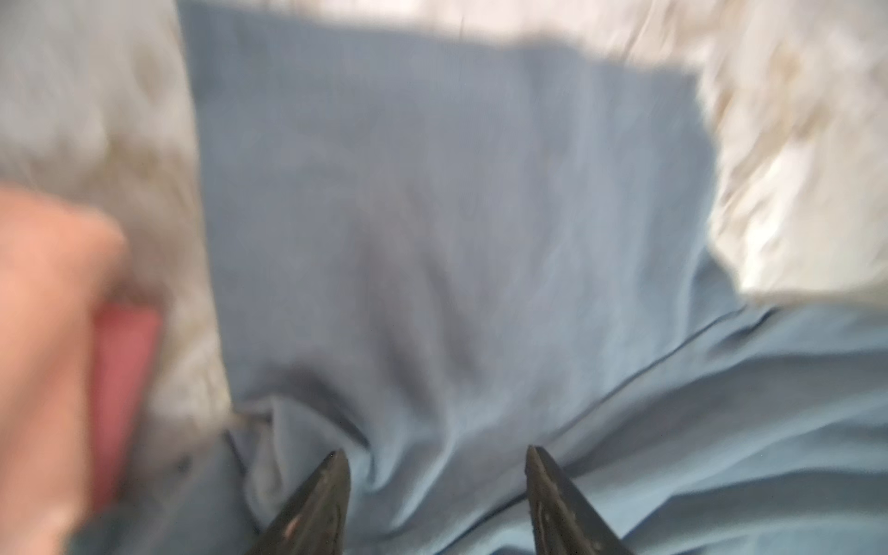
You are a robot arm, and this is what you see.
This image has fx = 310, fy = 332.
**Question:** Where's the cloth @ (473,290) relative to the claw, left or right? Tell me briefly.
**Answer:** Should be right.

**Question:** Ignoring left-right and up-down, how far ahead of the fingers along the approach axis is the cloth @ (473,290)? A rough figure will do. Tell me briefly.
**Answer:** It's 47 mm.

